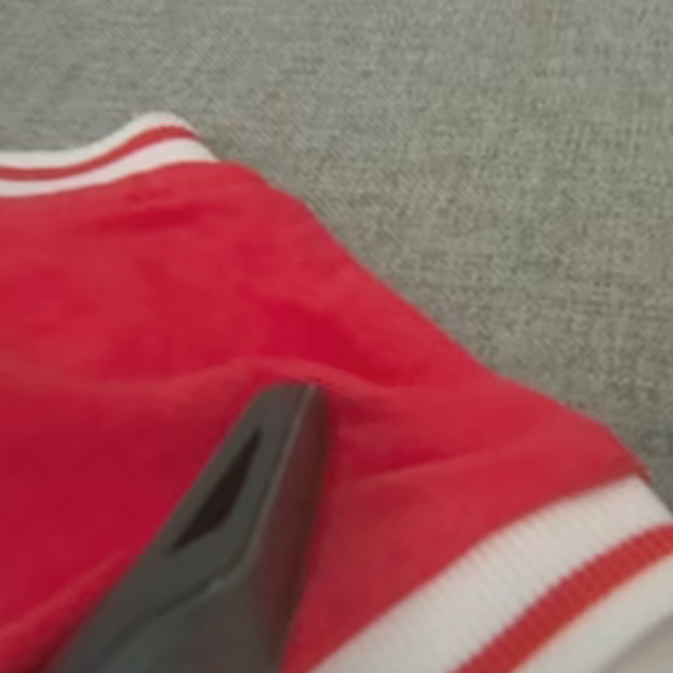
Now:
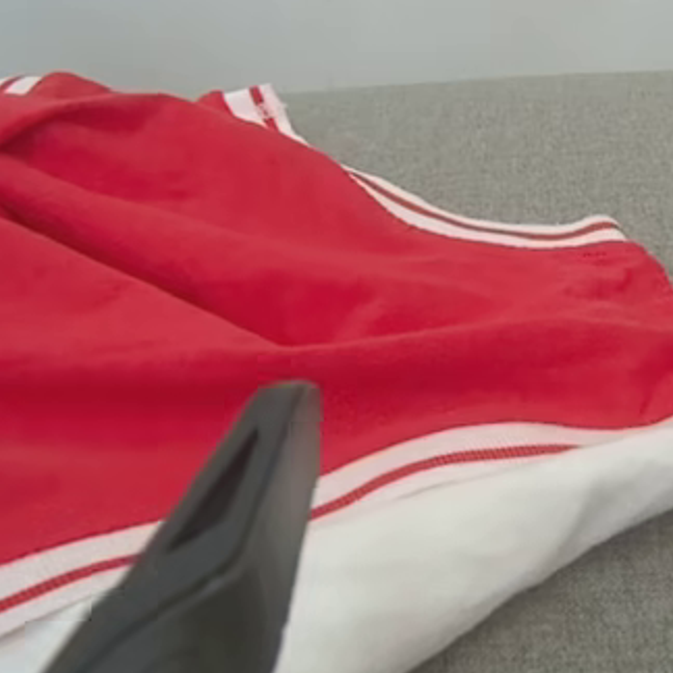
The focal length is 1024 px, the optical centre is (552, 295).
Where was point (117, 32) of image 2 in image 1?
out of view
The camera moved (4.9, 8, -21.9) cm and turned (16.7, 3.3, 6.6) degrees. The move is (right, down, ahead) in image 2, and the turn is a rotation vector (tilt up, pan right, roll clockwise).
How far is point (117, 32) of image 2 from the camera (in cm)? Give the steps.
Match in image 1: out of view, so can't triangulate
Depth ~ 53.7 cm
